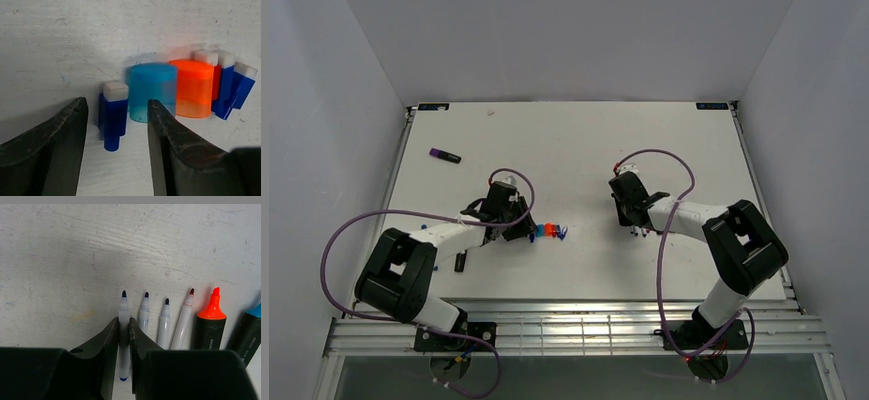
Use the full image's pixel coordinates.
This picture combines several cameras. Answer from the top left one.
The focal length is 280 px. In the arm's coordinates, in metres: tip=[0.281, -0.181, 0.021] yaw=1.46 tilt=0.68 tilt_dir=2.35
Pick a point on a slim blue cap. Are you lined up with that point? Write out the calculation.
Slim blue cap: pixel (114, 117)
Where the gripper would land if lowered straight down: (115, 105)
Error right in the image ~ -0.001 m
Error up in the image ~ -0.007 m
Image right, in the arm's axes = (cos(yaw), sin(yaw)) = (cos(1.46), sin(1.46)) = (0.111, 0.994)
Image up, in the arm's axes = (-sin(yaw), cos(yaw)) = (-0.994, 0.111)
Move = error right * image right + error up * image up = -0.001 * (0.111, 0.994) + (-0.007) * (-0.994, 0.111) = (0.007, -0.002) m
Target = tip + move = (0.281, -0.181) + (0.007, -0.002) = (0.288, -0.183) m
Distance to move = sqrt(0.007**2 + (-0.002)**2) = 0.007 m
Lined up (within 0.02 m)? 0.007 < 0.02, so yes
